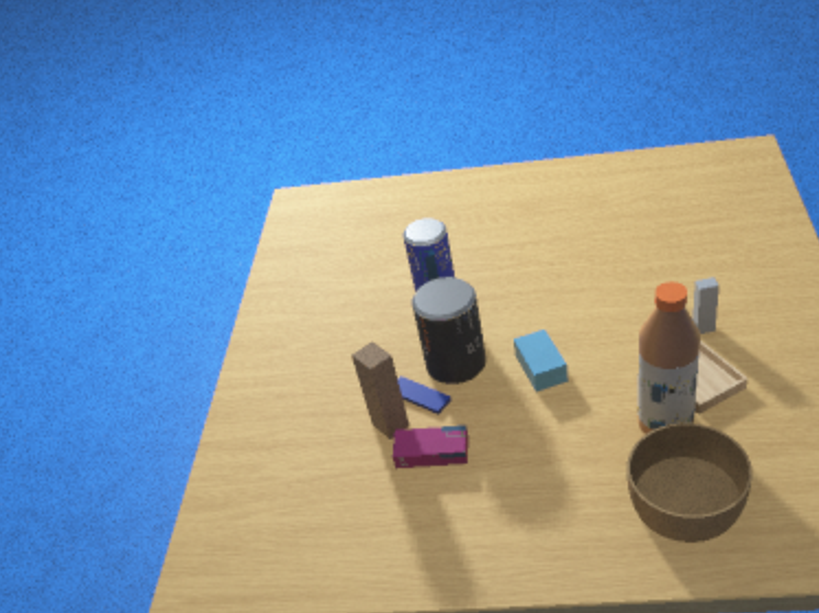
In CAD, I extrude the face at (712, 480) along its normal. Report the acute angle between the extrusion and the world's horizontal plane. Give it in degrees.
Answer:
89
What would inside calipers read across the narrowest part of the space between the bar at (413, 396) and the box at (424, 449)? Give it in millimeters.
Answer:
37
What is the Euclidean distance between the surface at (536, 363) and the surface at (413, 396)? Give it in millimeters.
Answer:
149
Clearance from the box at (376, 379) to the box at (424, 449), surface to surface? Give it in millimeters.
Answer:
9
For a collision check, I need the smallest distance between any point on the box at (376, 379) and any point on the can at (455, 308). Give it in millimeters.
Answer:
65
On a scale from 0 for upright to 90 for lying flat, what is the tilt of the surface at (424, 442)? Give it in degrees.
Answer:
89
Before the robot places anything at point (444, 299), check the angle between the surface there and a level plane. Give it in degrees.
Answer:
0
